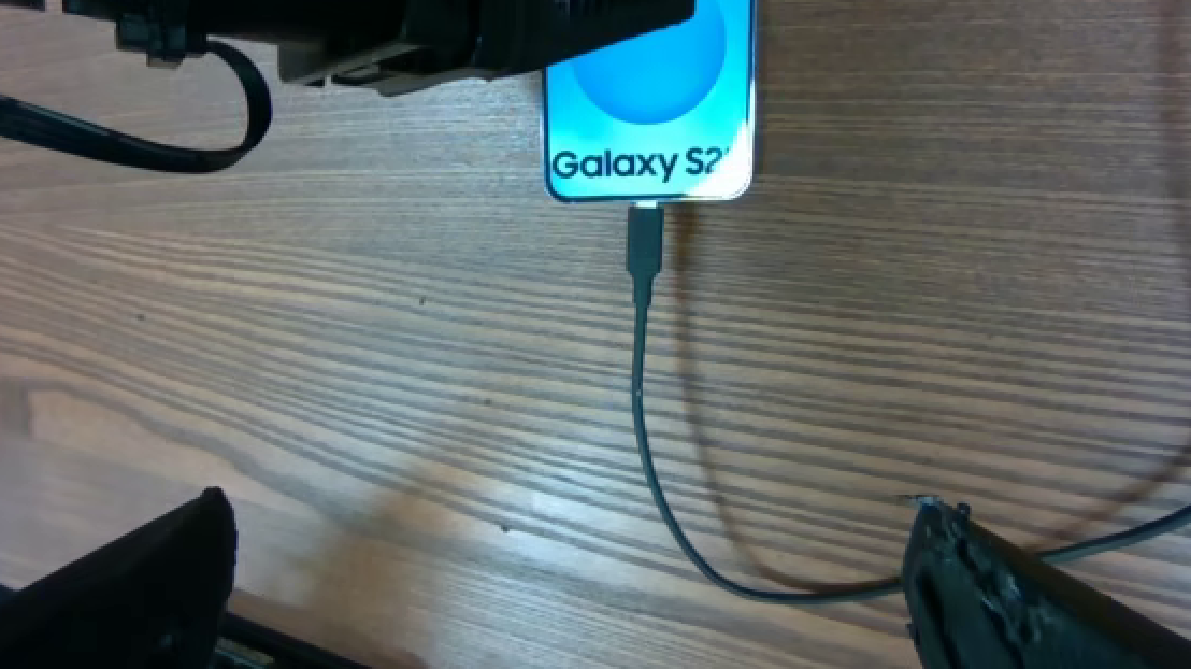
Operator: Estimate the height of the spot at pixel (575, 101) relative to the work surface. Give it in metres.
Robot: 0.017 m.
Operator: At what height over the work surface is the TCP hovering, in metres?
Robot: 0.169 m.
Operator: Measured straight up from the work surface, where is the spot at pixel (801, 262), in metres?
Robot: 0.000 m.
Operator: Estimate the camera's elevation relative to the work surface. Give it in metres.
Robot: 0.246 m.
